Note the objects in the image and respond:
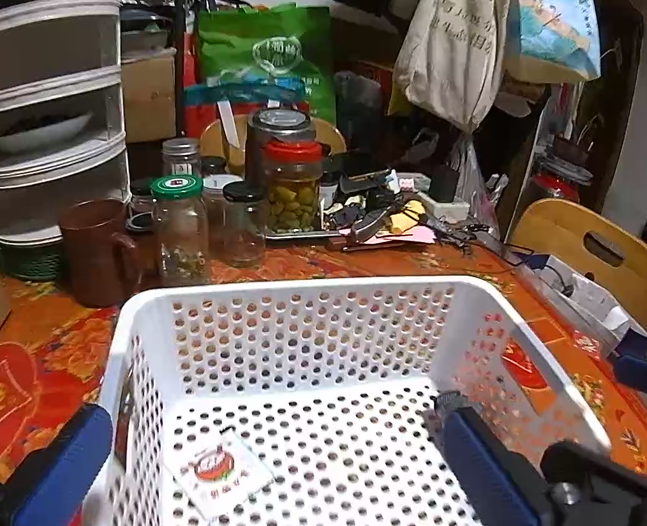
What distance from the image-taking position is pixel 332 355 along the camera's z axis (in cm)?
34.2

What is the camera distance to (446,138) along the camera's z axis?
0.96 m

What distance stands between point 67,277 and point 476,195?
887 mm

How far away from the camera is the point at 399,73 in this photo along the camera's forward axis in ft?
2.63

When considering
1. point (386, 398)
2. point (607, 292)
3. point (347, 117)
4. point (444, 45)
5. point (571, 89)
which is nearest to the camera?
point (386, 398)

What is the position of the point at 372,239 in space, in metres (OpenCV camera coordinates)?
(0.076, -0.038, 0.610)

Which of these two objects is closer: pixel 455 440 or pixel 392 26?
pixel 455 440

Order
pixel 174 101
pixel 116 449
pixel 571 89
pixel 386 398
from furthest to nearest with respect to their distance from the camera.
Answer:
pixel 571 89 → pixel 174 101 → pixel 386 398 → pixel 116 449

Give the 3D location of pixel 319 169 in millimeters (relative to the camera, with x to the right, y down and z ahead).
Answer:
(-5, -142, 586)

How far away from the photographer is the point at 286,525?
0.24m

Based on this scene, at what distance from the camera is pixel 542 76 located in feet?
2.43

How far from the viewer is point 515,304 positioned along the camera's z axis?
543 mm

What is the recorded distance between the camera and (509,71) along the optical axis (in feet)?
2.49

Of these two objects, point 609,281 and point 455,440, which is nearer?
point 455,440

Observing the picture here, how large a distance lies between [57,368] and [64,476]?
1.134ft

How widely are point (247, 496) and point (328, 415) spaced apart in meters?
0.11

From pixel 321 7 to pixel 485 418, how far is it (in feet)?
3.48

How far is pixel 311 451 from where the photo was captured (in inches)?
11.59

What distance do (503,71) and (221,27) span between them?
28.56 inches

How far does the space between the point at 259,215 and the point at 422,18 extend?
59.4cm

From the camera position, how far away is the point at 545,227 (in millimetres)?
761

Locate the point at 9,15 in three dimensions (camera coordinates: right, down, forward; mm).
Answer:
(-337, -294, 265)

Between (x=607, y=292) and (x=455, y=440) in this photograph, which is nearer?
(x=455, y=440)
